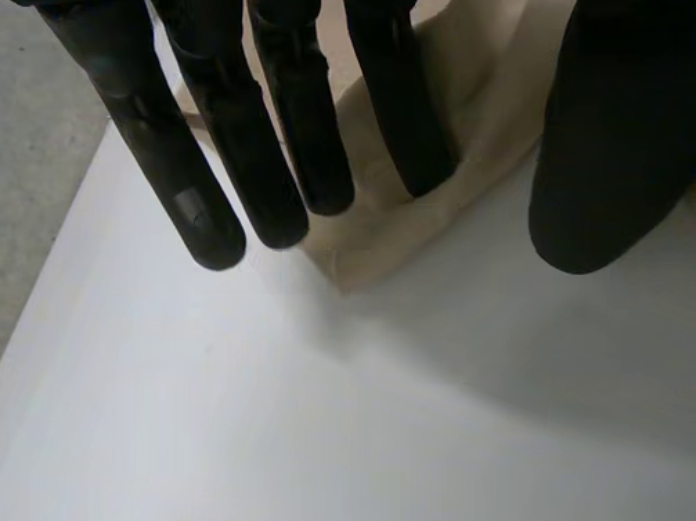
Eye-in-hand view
What's the distance to the spot at (112, 213) from the camera position? Report lengths in inches. Digits only. -> 16.4
Quick one: depth of the spot at (509, 494)? Report lengths in inches. Digits only. -> 4.4
Pick the farther one: the spot at (237, 518) or the spot at (143, 514). -> spot at (143, 514)
How far back from the lens is the spot at (56, 178)? Report lengths in inches. Digits only. -> 20.9
So how far is the spot at (143, 514) from the spot at (112, 213)? Report lengths in inches. Digits only. -> 10.1
